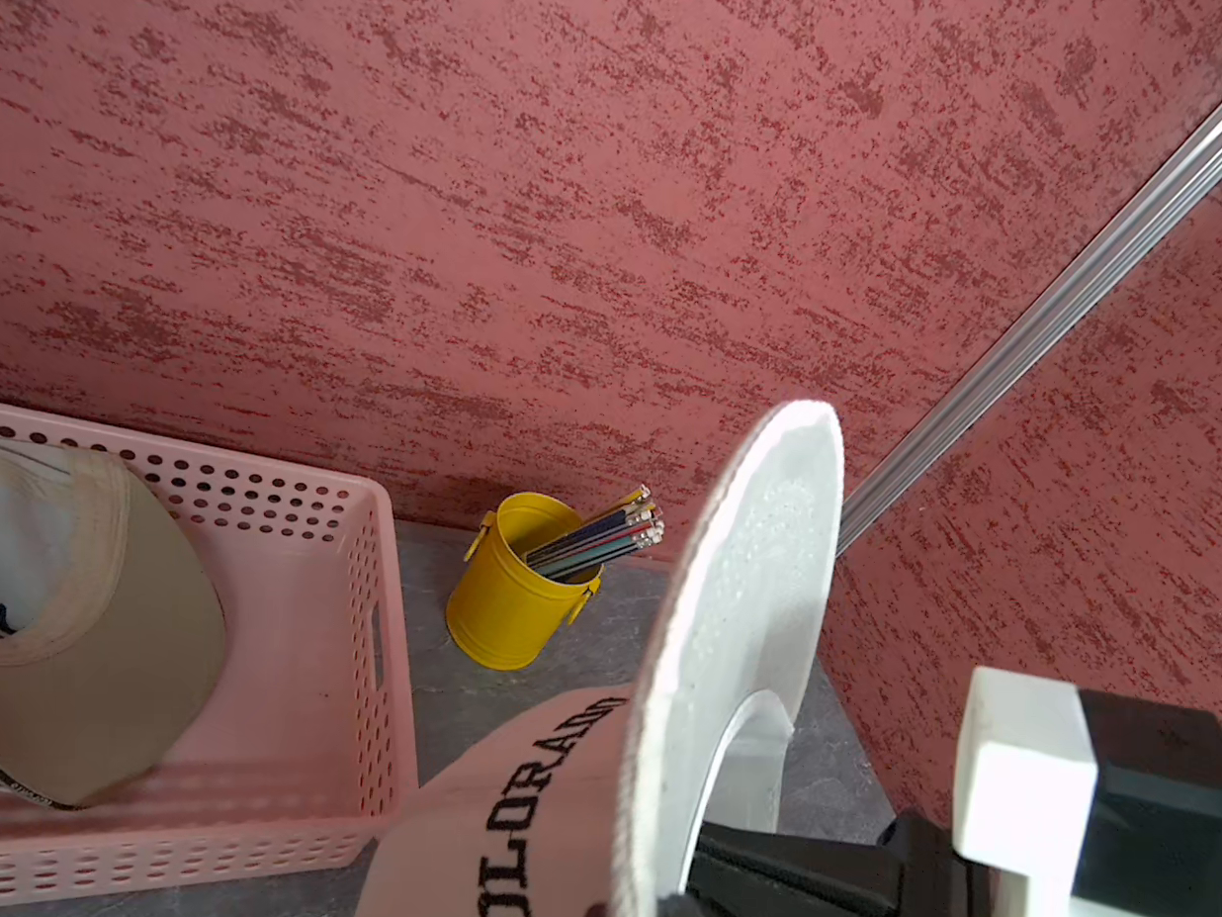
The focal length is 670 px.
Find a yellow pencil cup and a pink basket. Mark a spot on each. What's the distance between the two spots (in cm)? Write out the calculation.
Yellow pencil cup: pixel (511, 609), depth: about 52.9 cm
Pink basket: pixel (287, 774), depth: about 43.1 cm
Offset in the image plane: about 15.6 cm
Depth offset = 52.9 - 43.1 = 9.8 cm
Distance = sqrt(offset in the image plane^2 + depth offset^2) = sqrt(15.6^2 + 9.8^2) = 18.4 cm
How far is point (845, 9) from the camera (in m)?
0.433
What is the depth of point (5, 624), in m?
0.368
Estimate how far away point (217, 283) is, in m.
0.440
